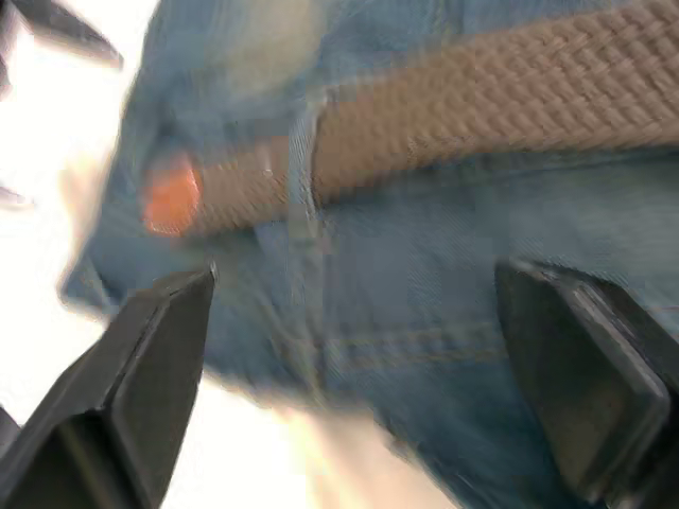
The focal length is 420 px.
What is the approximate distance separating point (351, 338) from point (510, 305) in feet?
0.147

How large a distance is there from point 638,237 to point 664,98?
29 mm

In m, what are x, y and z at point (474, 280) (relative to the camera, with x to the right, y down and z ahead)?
(0.033, 0.007, 0.103)

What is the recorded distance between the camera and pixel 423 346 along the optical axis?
10.6cm

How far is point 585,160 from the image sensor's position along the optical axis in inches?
3.75

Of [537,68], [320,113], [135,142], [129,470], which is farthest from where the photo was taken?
[135,142]

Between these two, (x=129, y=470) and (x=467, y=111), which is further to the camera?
(x=467, y=111)

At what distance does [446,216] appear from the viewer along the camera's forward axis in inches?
4.31

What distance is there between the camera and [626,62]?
81 mm

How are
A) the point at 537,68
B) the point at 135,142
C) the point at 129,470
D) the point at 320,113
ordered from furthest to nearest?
the point at 135,142
the point at 320,113
the point at 537,68
the point at 129,470

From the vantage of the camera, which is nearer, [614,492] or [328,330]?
[614,492]

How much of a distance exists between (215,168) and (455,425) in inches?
4.42

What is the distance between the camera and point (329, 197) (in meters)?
0.123

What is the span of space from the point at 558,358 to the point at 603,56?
0.200ft

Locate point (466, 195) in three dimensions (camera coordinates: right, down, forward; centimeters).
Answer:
(3.3, -1.4, 10.8)

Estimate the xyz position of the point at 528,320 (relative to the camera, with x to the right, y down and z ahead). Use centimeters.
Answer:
(3.8, 1.4, 8.3)

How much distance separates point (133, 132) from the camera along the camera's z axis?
0.728ft

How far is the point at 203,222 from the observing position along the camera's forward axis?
148 millimetres

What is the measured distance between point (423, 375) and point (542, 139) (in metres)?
0.061

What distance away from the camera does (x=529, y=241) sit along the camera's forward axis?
0.320 feet

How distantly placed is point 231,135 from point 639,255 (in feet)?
0.496

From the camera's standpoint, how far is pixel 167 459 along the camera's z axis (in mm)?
73

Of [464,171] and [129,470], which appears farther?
[464,171]
